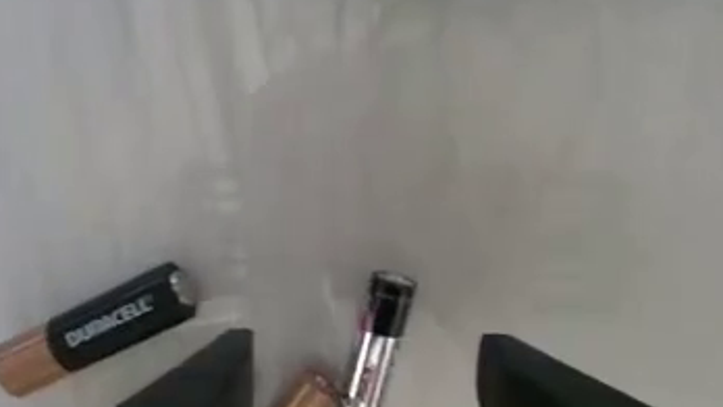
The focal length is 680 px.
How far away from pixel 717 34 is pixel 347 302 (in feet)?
0.304

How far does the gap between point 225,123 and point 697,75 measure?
0.097m

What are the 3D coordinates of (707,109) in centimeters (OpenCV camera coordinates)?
(7.0, -1.9, 14.6)

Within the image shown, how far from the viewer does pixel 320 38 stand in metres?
0.144

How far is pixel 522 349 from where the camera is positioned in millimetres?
100

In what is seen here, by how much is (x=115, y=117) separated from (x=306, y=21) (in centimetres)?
4.7

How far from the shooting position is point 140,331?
0.143 m

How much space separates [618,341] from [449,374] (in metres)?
0.037

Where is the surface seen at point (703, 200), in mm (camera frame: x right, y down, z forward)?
(71, 0, 148)

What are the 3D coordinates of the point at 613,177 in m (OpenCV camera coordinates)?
(0.052, -0.005, 0.148)

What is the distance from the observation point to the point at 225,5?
14.4cm

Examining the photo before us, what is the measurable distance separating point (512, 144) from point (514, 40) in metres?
0.021

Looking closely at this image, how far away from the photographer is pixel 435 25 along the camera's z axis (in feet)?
0.472

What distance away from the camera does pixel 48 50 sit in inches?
5.73

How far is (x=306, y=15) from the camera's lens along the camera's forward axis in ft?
0.472

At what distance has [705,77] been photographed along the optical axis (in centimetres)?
14.5

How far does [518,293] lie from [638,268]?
0.026m

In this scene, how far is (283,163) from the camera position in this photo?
0.486 feet
